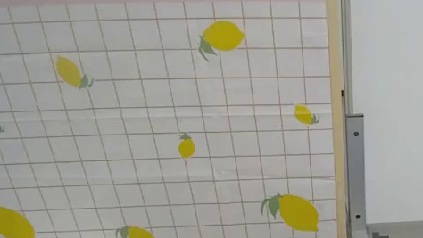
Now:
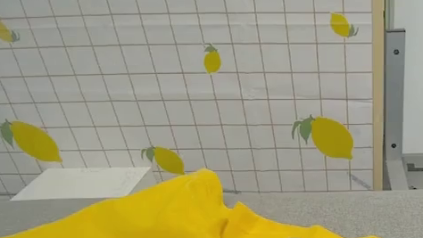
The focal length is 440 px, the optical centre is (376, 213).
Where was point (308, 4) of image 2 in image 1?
[274, 97]
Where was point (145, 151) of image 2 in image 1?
[119, 231]
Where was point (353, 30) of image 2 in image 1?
[315, 119]
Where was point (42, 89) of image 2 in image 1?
[22, 175]
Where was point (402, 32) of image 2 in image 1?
[360, 117]
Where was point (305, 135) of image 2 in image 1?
[273, 211]
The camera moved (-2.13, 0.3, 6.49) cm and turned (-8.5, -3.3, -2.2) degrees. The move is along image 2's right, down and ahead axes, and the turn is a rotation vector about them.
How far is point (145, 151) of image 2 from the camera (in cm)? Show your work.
Match in image 1: (119, 231)
Lens distortion: small
With the camera's turn undone = (119, 231) rotated by (8.5, 3.3, 2.2) degrees = (151, 157)
Shift in x = 151 − 145 = 6 px, too small to triangulate
Depth by eye ≈ 86.8 cm
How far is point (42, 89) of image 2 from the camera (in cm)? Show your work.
Match in image 1: (22, 175)
Lens distortion: too large to triangulate
Depth by eye ≈ 79.2 cm
